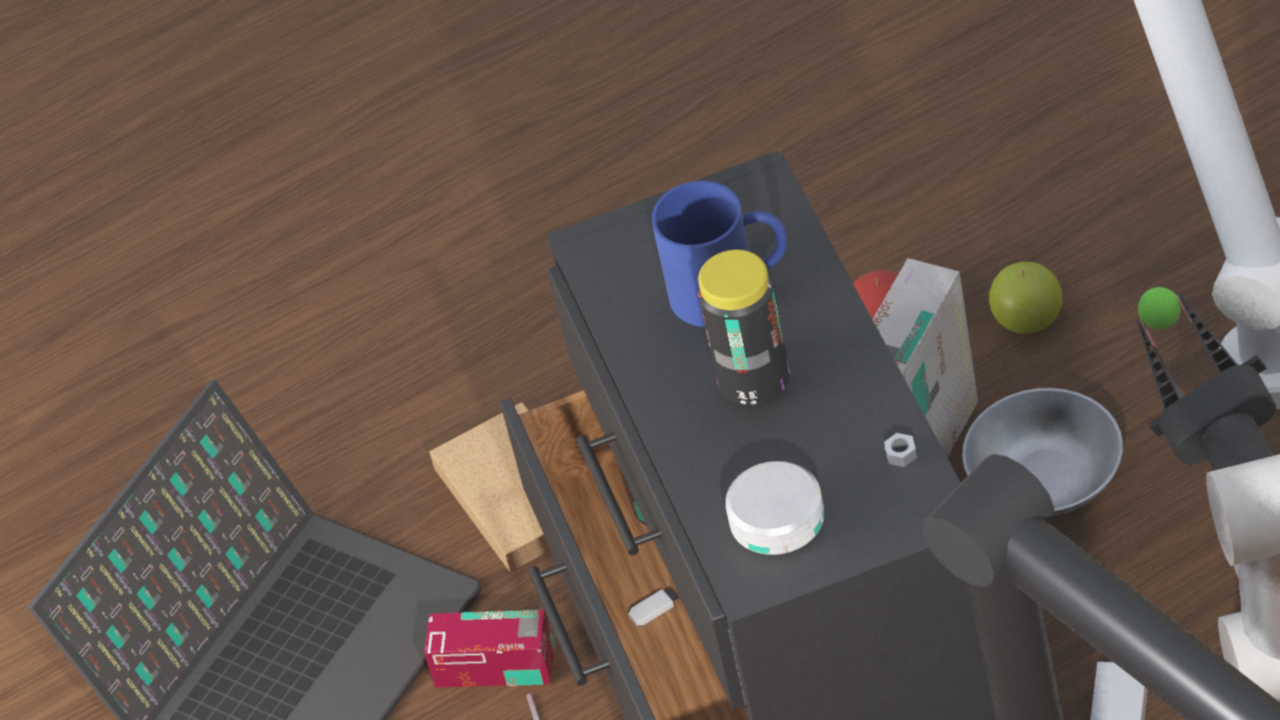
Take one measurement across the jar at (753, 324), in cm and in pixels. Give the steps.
Real size ~ 6.6 cm
Endpoints: (707, 334), (779, 320)
Apparent size = sqrt((779 - 707)**2 + (334 - 320)**2) = 73 px
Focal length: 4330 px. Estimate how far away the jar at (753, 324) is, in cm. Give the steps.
Distance from the camera = focal length * real size / apparent size = 4330 * 6.6 / 73 = 391.5 cm
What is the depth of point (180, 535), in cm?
445.5
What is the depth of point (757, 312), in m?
3.871
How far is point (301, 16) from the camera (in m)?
5.104
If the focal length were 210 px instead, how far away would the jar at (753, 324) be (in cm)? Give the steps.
Distance from the camera = focal length * real size / apparent size = 210 * 6.6 / 73 = 19.0 cm
